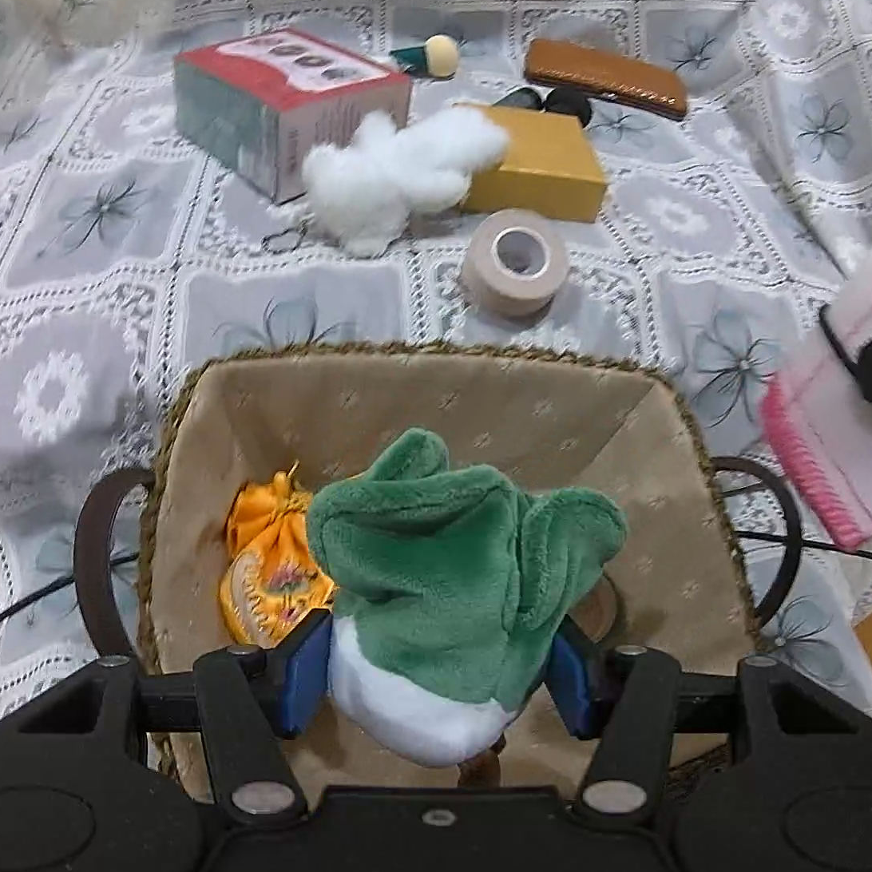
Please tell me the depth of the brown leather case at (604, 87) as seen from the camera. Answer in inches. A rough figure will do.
16
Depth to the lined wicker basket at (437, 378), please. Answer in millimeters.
254
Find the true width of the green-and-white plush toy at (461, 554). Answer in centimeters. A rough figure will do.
6
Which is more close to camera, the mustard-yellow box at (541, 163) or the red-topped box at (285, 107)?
red-topped box
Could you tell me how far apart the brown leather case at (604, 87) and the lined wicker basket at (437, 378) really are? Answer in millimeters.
359
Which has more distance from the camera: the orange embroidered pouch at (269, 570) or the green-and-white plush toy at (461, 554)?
orange embroidered pouch
